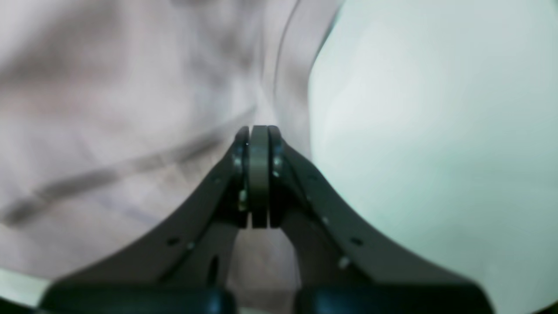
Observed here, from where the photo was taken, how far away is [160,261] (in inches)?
2.04

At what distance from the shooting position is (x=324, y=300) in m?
0.038

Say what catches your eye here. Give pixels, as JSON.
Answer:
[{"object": "T-shirt", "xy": [109, 87]}]
